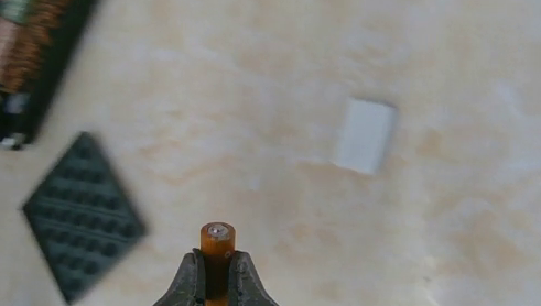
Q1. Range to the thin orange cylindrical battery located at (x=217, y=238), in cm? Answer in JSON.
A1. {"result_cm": 13.2}

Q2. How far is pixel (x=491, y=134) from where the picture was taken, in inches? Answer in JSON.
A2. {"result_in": 12.3}

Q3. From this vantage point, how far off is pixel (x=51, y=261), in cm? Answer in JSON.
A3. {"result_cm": 47.5}

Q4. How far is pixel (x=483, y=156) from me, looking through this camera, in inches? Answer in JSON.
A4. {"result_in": 12.4}

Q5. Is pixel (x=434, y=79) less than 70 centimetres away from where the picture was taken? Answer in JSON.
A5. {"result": true}

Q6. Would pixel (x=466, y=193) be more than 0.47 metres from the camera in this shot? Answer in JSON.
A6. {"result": false}

